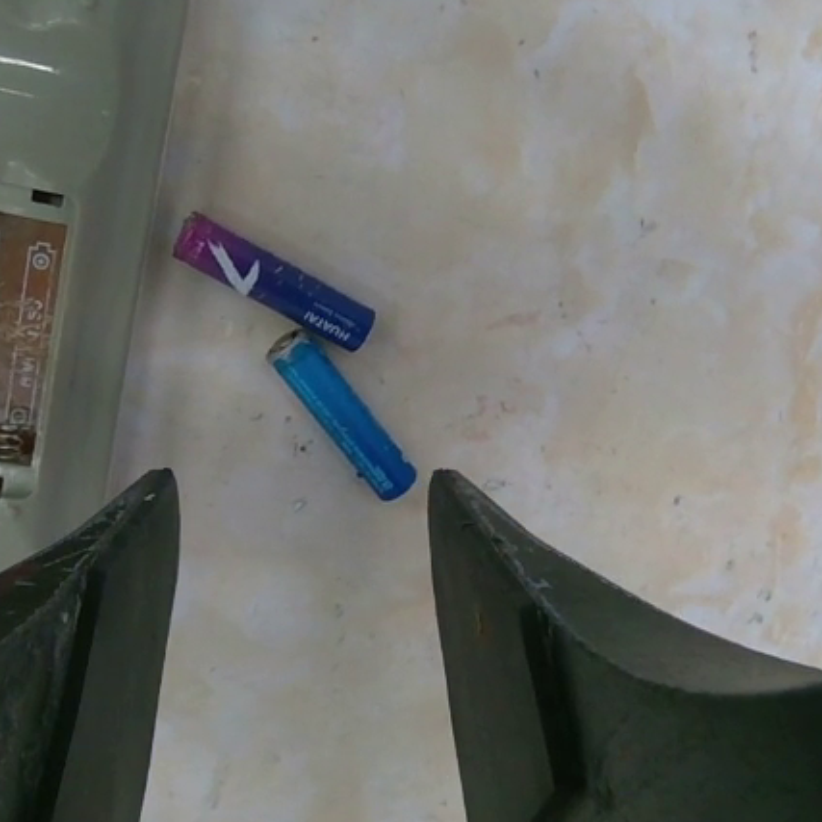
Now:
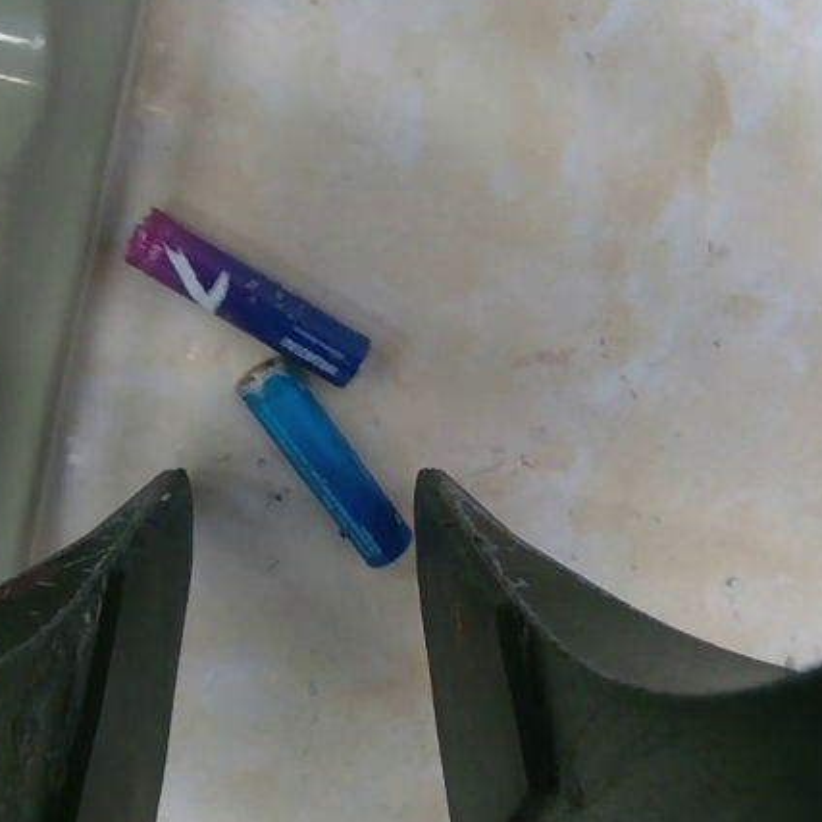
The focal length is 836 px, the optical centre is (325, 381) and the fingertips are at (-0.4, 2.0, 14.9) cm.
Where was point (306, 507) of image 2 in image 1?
[327, 454]
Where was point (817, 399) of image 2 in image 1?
[736, 343]
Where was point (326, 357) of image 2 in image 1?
[340, 325]
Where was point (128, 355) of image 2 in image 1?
[176, 334]
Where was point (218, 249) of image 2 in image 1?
[250, 242]
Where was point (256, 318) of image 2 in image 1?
[283, 297]
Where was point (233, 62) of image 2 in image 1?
[252, 90]
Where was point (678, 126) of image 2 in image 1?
[610, 125]
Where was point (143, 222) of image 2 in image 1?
[187, 223]
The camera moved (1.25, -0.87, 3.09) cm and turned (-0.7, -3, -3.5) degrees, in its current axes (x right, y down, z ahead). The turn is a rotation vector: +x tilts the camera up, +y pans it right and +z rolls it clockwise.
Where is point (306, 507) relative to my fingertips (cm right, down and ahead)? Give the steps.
In image 1: (327, 454)
Lens distortion: small
With the camera's turn undone = (327, 454) rotated by (0.7, 3, 3.5) degrees = (367, 445)
Shift in y = 445 − 507 = -62 px
Pixels from centre = 445 − 381 = 64 px
Depth = (focal length × move down − pixels from centre × move ahead) ÷ shift = (836 × (-0.87) − 64 × 3.09) ÷ (-62) = (-727.32 − 197.76) ÷ (-62) = -925.08 ÷ (-62) = 14.9 cm
Right of the camera = (x − centre x) × depth ÷ focal length = (306 − 325) × 14.9 ÷ 836 = -0.3 cm
Down from the camera = (y − centre y) × depth ÷ focal length = (507 − 381) × 14.9 ÷ 836 = 2.2 cm
Offset = (right, down, depth) − fingertips = (-0.3, 2.2, 14.9) − (-0.4, 2.0, 14.9) = (0.1, 0.2, 0.0) cm
Is that point where the fingertips would close? yes
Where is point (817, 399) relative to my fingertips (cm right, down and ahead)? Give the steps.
In image 1: (736, 343)
Lens distortion: small
With the camera's turn undone = (736, 343) rotated by (0.7, 3, 3.5) degrees = (794, 359)
Shift in y = 359 − 399 = -40 px
Pixels from centre = 359 − 381 = -22 px
Depth = (focal length × move down − pixels from centre × move ahead) ÷ shift = (836 × (-0.87) − (-22) × 3.09) ÷ (-40) = (-727.32 − (-67.98)) ÷ (-40) = -659.34 ÷ (-40) = 16.5 cm
Right of the camera = (x − centre x) × depth ÷ focal length = (817 − 325) × 16.5 ÷ 836 = 9.7 cm
Down from the camera = (y − centre y) × depth ÷ focal length = (399 − 381) × 16.5 ÷ 836 = 0.4 cm
Offset = (right, down, depth) − fingertips = (9.7, 0.4, 16.5) − (-0.4, 2.0, 14.9) = (10.1, -1.6, 1.6) cm
Is that point where the fingertips would close? no
